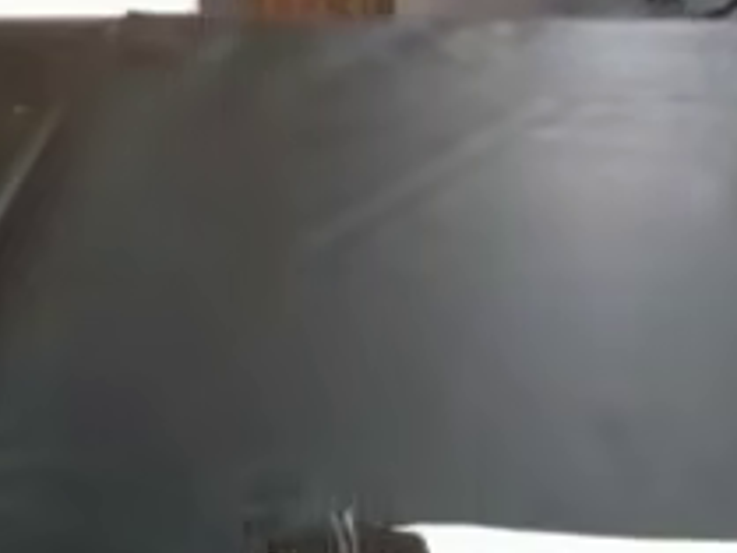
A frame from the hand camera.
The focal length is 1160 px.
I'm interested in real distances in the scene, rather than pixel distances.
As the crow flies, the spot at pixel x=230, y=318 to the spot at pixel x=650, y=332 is 12 centimetres.
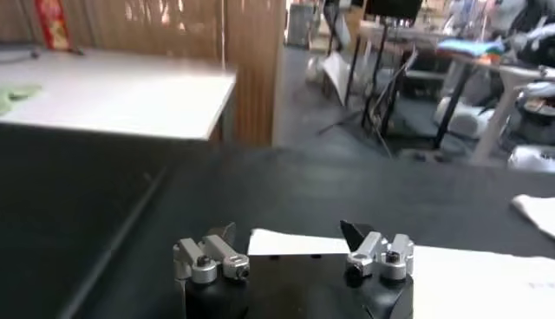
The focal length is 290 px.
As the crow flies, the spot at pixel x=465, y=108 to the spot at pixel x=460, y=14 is 166 centimetres.
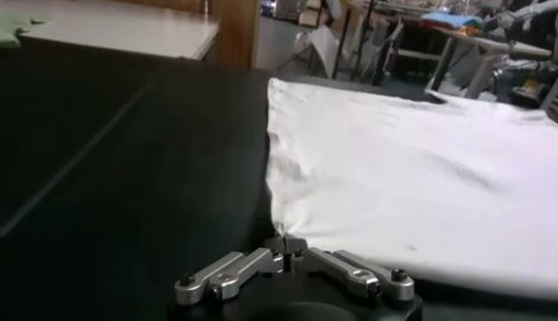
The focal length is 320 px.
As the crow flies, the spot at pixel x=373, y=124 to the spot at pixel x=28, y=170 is 45 centimetres.
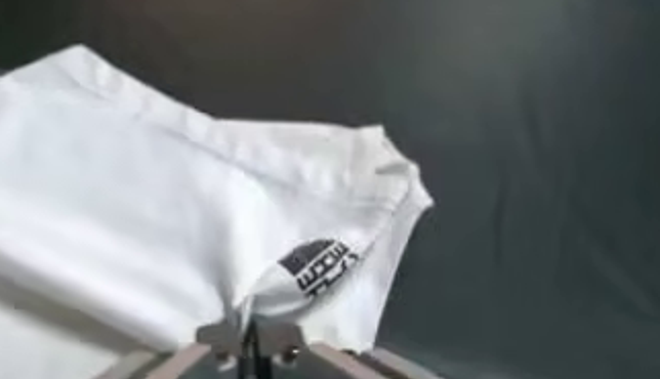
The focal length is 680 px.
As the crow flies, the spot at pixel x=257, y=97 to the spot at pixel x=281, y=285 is 14 centimetres.
